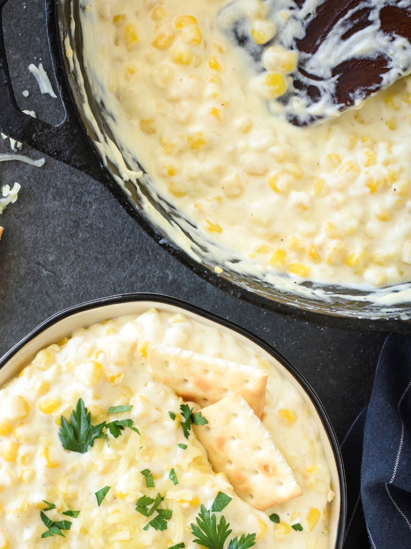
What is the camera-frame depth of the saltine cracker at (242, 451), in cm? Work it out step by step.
Edge pixels: (213, 404), (275, 505)
Real size across the line of sight ≈ 4.5 cm
Size in the image = √((275 - 213)² + (505 - 404)²) = 119 px
Focal length ≈ 1440 px
Depth = focal length × real size / size in the image = 1440 × 4.5 / 119 = 54.5 cm
